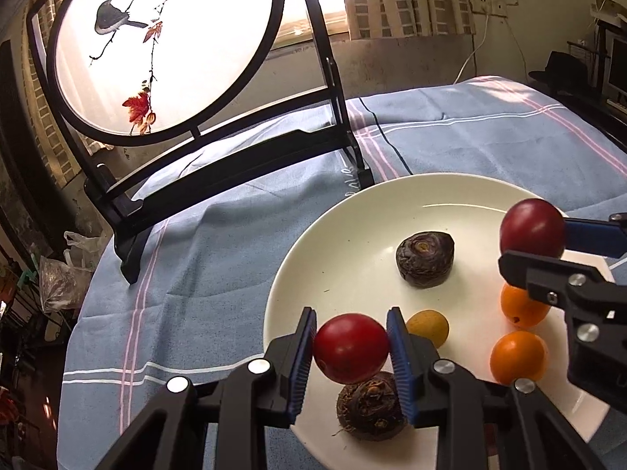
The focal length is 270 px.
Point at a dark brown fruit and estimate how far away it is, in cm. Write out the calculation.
Position in the image: (424, 256)
Edges: (396, 259), (453, 259)
Apparent size = 453 - 396 = 57 px
Physical size ≈ 4.2 cm
Depth = focal length × physical size / apparent size = 270 × 4.2 / 57 = 19.9 cm
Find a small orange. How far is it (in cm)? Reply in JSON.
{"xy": [525, 312], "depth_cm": 14.0}
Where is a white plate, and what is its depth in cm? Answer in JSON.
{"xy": [340, 267], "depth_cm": 21.6}
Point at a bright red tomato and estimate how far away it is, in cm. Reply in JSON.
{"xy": [350, 348], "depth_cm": 9.6}
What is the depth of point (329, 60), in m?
0.238
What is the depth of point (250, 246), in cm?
27.6
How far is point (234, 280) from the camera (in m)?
0.247
